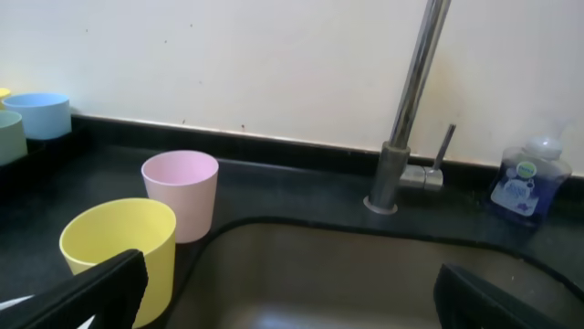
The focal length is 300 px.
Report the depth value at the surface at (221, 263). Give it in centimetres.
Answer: About 35.3 cm from the camera.
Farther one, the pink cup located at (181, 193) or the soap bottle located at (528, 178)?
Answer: That would be the soap bottle.
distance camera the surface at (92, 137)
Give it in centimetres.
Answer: It's 51.3 cm away.
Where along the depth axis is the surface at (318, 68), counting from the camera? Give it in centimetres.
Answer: Roughly 46.2 cm.
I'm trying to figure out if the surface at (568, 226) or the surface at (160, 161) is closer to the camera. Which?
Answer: The surface at (160, 161) is in front.
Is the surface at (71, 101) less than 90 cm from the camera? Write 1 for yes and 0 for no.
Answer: 1
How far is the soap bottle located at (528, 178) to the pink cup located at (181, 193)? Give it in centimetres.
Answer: My estimate is 46.9 cm.
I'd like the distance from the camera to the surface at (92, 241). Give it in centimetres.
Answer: Approximately 23.4 cm.
